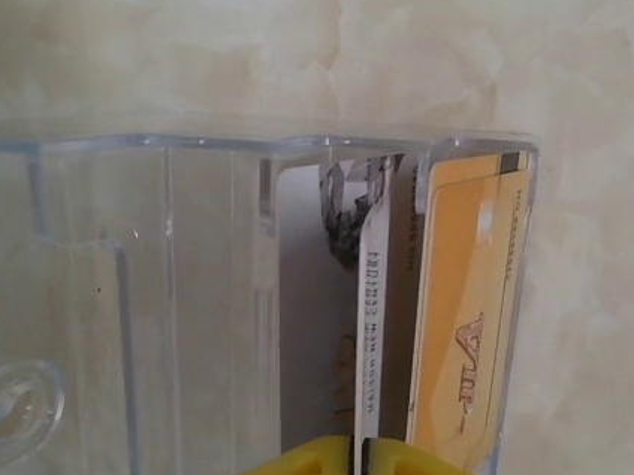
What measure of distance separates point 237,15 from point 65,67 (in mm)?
54

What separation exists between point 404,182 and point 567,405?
0.338 ft

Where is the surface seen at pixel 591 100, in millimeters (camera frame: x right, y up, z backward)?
(72, 36, -151)

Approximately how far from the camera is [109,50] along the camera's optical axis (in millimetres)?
173

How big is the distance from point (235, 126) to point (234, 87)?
0.01 metres

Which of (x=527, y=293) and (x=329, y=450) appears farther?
(x=527, y=293)

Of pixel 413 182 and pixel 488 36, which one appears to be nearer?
pixel 413 182

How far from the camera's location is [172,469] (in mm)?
203

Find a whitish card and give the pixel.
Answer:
(368, 327)

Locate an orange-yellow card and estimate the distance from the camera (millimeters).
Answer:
(470, 327), 137 millimeters

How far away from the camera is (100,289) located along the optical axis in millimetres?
191

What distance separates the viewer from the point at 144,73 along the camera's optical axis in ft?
0.57

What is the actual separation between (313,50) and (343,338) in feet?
0.29

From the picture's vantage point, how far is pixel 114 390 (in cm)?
20.0

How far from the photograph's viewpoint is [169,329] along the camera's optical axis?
190mm

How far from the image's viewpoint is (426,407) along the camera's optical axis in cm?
12.7

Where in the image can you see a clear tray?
(81, 283)

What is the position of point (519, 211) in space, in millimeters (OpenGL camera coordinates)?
(51, 7, -146)

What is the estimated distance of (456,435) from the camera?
0.467 ft
